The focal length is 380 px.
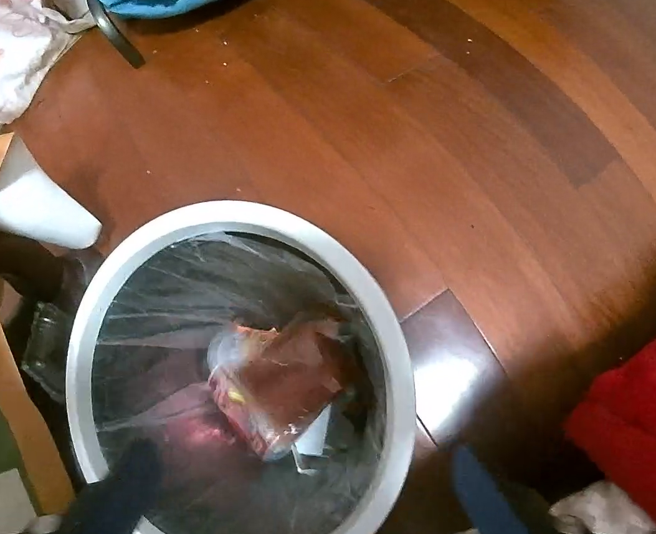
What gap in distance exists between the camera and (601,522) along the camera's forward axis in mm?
159

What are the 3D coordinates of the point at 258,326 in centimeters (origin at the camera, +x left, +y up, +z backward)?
(6.8, -5.8, -37.3)

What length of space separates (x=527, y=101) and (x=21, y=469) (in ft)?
2.517

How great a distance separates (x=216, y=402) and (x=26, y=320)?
0.403m

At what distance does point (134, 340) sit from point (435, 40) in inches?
24.56

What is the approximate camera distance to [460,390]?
0.440 m

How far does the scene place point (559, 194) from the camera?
0.467 meters

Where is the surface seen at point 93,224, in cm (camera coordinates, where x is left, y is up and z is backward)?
(36.3, 8.1, -52.1)

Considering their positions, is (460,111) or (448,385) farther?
(460,111)

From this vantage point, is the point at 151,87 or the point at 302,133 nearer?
the point at 302,133

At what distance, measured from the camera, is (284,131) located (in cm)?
56.3

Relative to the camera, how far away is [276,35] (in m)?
0.616

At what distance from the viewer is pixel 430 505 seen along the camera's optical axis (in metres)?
0.412

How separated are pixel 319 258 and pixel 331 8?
628mm

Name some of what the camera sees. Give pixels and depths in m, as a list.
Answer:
- red wrapper [283, 387]: 0.349 m

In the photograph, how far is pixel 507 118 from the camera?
0.503m

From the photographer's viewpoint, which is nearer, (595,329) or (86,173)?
(595,329)

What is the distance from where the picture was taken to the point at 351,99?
0.554m
